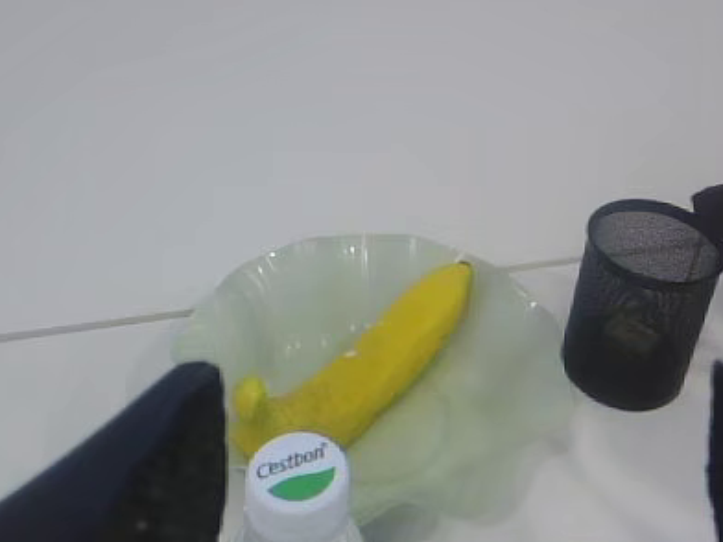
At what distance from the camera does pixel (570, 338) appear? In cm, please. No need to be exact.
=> About 57 cm.
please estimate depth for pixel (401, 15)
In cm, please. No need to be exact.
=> About 98 cm.
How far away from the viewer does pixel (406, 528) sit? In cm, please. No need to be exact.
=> About 49 cm.
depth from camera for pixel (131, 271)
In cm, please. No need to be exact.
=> About 64 cm.
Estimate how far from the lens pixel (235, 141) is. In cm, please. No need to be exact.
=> About 77 cm.
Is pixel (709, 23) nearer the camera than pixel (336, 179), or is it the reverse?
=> Pixel (336, 179).
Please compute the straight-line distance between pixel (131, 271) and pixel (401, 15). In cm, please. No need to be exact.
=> About 49 cm.
